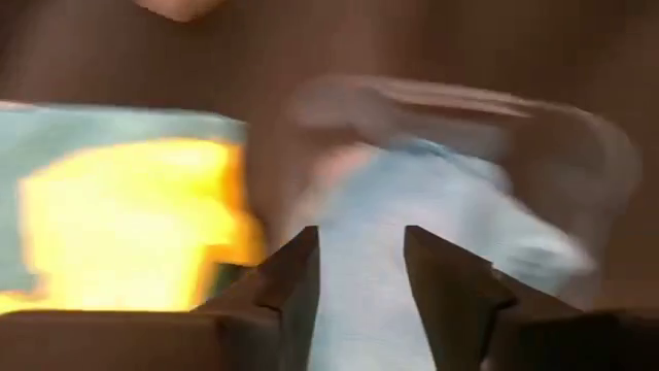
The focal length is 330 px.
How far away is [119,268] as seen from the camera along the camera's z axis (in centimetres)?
21.3

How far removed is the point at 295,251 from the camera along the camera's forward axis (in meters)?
0.08

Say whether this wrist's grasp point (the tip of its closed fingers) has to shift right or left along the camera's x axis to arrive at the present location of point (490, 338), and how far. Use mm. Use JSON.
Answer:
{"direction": "right", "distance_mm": 18}

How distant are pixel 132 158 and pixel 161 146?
0.075 feet

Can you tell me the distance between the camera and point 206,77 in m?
0.29

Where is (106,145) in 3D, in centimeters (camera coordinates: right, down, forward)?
(-18.4, -3.5, 27.0)

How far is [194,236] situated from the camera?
20.8 centimetres

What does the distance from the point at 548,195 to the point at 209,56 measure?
0.31 metres

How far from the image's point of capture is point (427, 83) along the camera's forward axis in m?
0.28

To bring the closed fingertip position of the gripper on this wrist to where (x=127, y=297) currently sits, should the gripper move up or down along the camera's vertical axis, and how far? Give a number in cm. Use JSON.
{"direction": "down", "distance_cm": 4.8}

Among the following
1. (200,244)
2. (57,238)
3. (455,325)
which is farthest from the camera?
(57,238)

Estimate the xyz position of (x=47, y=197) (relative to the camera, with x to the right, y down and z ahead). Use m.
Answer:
(-0.213, 0.006, 0.247)

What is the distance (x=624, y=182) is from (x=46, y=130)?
18.57 inches

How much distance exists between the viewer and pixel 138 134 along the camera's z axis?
10.66 inches

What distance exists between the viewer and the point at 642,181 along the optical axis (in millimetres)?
268

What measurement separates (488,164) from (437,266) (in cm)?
22.2

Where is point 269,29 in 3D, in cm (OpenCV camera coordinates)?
(-5.5, -13.9, 28.8)

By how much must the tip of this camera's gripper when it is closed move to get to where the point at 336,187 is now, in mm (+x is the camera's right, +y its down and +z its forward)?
(-7, -21, 161)

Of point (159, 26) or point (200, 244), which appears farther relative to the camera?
point (159, 26)

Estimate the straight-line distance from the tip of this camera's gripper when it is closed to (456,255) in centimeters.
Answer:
3.5

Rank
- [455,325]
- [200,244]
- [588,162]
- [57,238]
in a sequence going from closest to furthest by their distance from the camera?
1. [455,325]
2. [200,244]
3. [57,238]
4. [588,162]

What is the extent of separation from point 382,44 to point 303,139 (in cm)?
10.6

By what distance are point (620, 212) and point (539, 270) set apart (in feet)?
0.28

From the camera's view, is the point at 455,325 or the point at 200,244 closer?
the point at 455,325

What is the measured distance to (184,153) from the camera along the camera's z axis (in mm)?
258

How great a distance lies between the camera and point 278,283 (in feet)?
0.22
